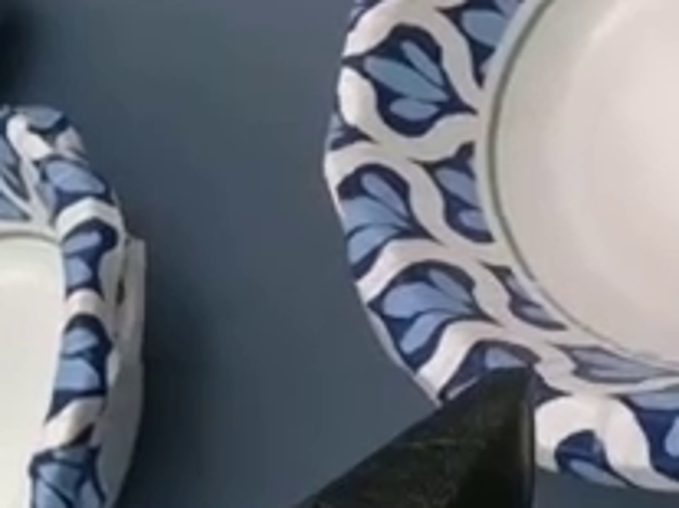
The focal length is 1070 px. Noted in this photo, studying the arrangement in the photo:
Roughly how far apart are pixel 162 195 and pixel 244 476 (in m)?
0.106

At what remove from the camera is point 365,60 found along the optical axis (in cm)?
25.4

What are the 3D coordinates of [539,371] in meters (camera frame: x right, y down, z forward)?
(0.037, 0.022, 0.196)

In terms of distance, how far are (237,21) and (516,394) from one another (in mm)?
297

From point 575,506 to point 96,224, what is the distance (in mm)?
138

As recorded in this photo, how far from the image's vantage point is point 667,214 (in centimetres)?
23.8

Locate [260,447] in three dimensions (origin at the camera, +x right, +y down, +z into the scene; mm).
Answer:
(-19, 51, 296)

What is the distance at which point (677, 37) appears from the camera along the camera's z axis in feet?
0.837

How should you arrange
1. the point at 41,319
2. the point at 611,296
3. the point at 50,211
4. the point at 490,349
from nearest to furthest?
the point at 490,349 → the point at 611,296 → the point at 50,211 → the point at 41,319

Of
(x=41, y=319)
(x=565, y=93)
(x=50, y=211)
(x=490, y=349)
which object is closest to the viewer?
(x=490, y=349)

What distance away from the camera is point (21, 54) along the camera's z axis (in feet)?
1.447

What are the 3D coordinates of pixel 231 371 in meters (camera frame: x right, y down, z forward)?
(-0.028, 0.033, 0.313)

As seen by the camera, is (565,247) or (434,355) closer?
(434,355)

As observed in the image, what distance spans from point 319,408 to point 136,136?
13.4cm

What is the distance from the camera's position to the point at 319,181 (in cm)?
32.4

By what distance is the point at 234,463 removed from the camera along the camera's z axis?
298 mm

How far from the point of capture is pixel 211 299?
0.329 m

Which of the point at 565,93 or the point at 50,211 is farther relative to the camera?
the point at 50,211

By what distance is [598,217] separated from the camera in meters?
0.247

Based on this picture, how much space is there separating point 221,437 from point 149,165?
0.106 m

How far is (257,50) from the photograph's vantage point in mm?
365
